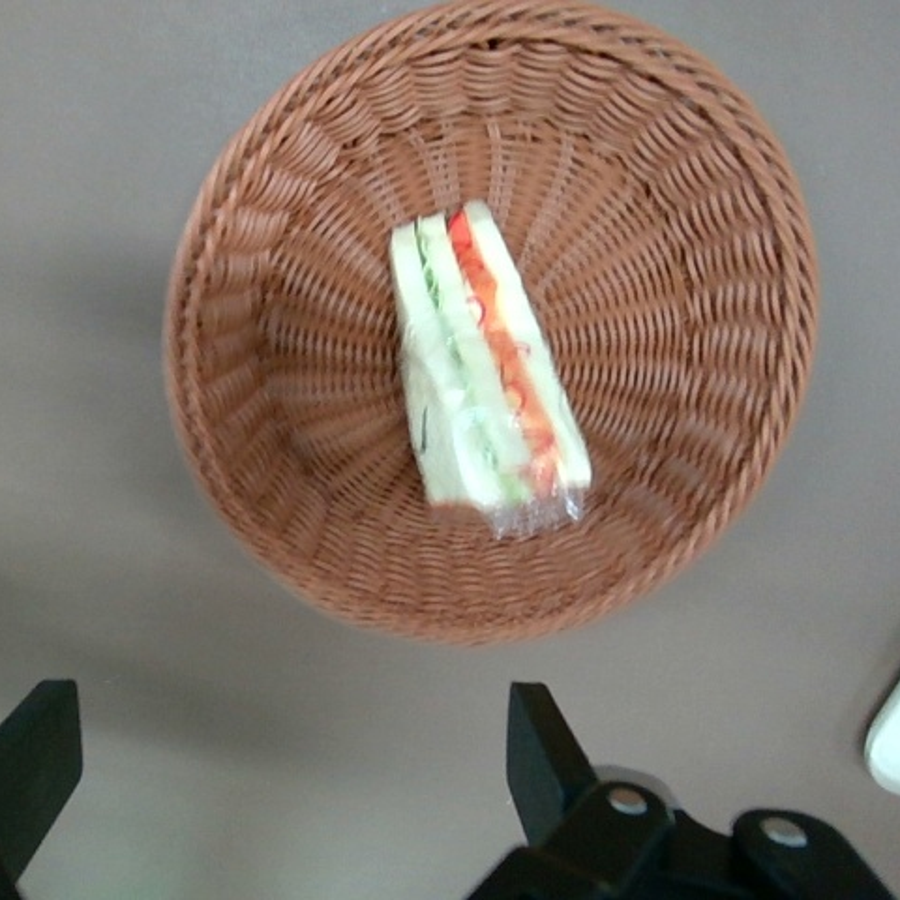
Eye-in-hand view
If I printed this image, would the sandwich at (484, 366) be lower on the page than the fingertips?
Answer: no
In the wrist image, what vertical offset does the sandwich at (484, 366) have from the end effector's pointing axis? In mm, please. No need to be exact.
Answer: up: 67 millimetres
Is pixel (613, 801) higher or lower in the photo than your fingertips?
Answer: lower
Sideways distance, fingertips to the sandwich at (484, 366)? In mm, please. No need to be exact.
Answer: right: 65 millimetres
